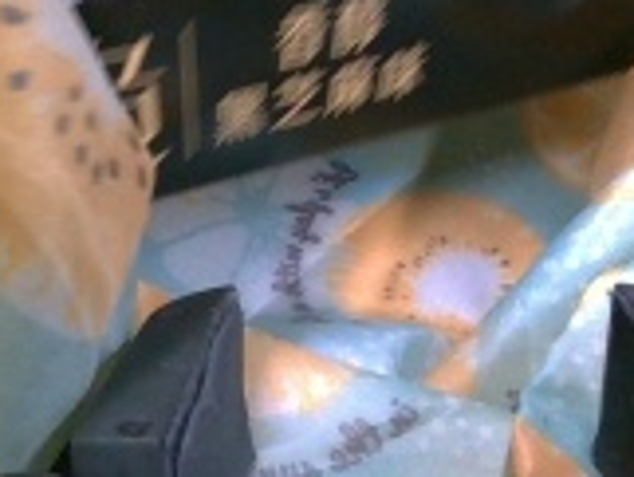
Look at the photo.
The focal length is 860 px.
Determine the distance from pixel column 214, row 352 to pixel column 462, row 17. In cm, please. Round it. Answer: Roughly 8 centimeters.
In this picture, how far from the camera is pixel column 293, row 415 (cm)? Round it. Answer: Roughly 9 centimeters.
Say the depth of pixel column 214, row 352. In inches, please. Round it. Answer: Roughly 3 inches.
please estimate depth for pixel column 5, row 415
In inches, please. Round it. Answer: Roughly 3 inches.
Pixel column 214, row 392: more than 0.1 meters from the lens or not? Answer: No.
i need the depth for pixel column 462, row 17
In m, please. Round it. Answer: Roughly 0.14 meters.
